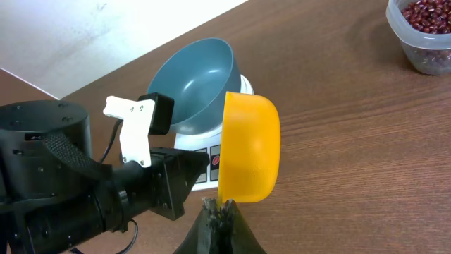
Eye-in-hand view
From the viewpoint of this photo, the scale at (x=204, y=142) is 377 millimetres away.
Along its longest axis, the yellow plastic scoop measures 51 millimetres.
